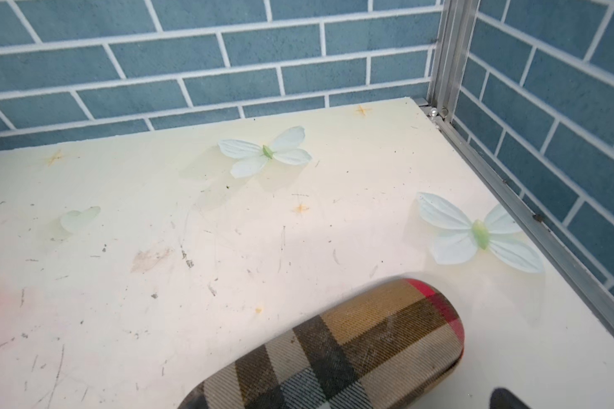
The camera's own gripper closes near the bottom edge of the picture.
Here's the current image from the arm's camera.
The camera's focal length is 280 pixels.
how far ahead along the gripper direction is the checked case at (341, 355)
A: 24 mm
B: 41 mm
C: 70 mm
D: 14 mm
B

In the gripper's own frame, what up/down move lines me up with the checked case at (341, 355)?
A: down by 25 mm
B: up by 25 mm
A

